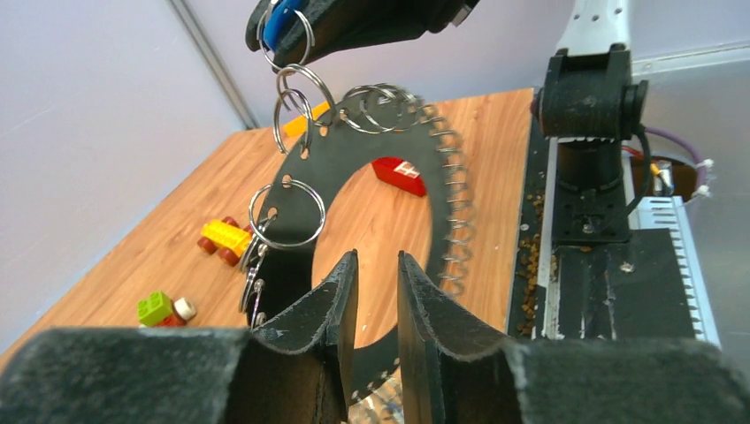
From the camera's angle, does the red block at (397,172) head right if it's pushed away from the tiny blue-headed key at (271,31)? yes
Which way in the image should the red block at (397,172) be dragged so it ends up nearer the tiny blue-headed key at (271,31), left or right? left
